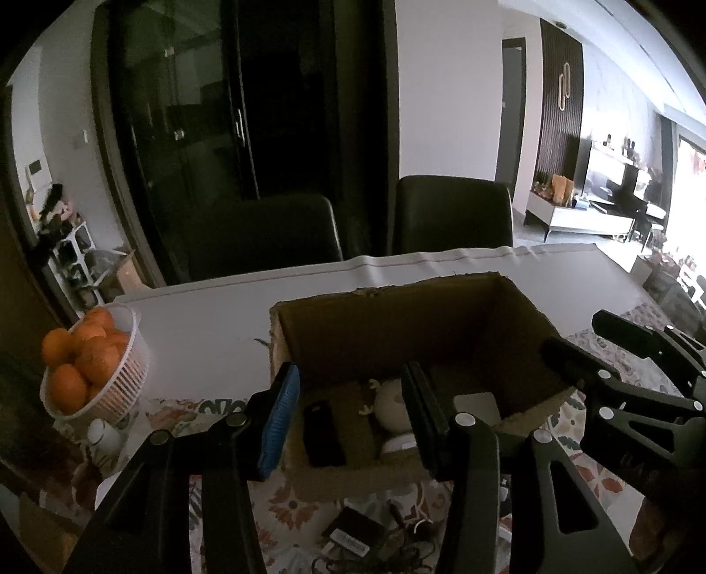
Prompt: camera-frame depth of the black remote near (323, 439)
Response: about 26.1 centimeters

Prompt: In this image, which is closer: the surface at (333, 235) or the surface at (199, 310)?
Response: the surface at (199, 310)

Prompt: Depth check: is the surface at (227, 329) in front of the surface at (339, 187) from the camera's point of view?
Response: yes

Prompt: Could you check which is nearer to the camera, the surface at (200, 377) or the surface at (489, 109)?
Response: the surface at (200, 377)

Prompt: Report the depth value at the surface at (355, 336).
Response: about 26.9 centimeters

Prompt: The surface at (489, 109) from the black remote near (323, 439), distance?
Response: about 158.2 centimeters

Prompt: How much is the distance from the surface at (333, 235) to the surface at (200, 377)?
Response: about 39.5 centimeters

